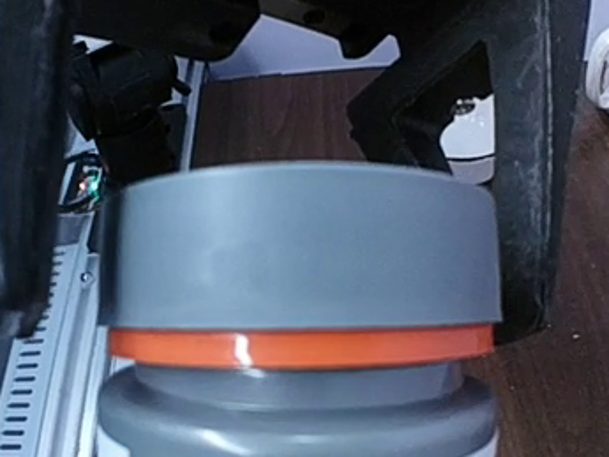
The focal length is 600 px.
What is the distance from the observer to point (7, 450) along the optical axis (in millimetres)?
353

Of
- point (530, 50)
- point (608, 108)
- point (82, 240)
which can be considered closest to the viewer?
point (530, 50)

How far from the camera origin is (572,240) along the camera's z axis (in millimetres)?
454

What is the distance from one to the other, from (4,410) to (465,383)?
404 millimetres

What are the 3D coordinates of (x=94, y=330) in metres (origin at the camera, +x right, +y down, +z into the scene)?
(-0.155, 0.075, 0.421)

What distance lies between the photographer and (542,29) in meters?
0.103

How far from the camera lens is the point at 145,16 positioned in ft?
0.385

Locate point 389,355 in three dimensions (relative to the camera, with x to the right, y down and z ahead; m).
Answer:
(0.008, 0.012, 0.054)

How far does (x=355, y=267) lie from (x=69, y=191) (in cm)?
53.0

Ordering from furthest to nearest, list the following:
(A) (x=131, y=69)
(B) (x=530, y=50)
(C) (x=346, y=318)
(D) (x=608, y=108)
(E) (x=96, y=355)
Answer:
(D) (x=608, y=108)
(A) (x=131, y=69)
(E) (x=96, y=355)
(B) (x=530, y=50)
(C) (x=346, y=318)

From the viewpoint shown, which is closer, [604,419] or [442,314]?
[442,314]

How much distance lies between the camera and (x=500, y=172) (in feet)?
0.349

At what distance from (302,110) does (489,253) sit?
551 millimetres

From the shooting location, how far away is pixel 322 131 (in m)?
0.572

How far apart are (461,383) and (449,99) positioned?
0.086 metres

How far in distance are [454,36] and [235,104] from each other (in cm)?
51.0

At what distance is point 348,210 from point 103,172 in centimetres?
50.7

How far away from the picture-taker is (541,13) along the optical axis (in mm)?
104

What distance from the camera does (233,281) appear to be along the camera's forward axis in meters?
0.053

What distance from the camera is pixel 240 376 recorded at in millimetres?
54

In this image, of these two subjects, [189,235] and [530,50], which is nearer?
[189,235]

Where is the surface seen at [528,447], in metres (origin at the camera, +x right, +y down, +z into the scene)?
(0.142, 0.135, 0.340)

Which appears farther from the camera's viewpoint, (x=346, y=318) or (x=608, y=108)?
(x=608, y=108)
